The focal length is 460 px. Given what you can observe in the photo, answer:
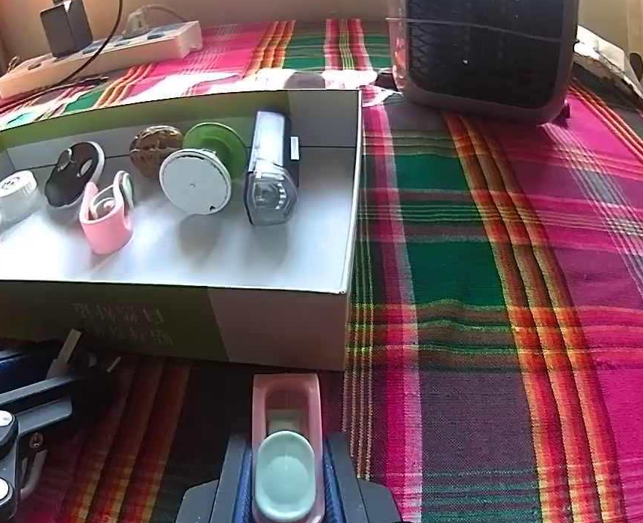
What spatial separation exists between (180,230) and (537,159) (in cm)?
19.9

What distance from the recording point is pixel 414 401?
13.5 centimetres

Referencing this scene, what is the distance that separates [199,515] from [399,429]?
0.07 metres

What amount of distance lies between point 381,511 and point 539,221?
0.16 meters

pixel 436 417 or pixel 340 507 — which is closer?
pixel 340 507

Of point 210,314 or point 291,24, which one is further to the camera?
point 291,24

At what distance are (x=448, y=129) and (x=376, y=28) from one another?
27.5cm

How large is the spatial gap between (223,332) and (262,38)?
1.373 feet

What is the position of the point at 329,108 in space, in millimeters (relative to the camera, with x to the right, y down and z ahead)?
(5, -80, 231)

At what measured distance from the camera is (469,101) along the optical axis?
0.27 m

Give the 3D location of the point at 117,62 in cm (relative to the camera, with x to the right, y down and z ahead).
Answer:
(-20.6, -21.8, 42.1)

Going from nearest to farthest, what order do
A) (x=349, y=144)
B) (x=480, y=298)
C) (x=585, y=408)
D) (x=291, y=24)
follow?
1. (x=585, y=408)
2. (x=480, y=298)
3. (x=349, y=144)
4. (x=291, y=24)

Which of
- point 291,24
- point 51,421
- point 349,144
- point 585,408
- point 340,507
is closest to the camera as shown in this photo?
point 340,507

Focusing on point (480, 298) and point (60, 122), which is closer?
point (480, 298)

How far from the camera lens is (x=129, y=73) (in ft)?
1.32

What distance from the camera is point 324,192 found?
0.21 meters

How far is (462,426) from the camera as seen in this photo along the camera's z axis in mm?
128

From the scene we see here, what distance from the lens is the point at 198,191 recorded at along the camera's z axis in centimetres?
19.7

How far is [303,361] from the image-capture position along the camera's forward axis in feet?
0.46

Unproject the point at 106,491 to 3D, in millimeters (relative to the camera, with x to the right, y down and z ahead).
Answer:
(-63, 66, 113)

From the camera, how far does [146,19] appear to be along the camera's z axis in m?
0.45

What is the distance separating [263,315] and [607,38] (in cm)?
61.6

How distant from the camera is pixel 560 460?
116 mm
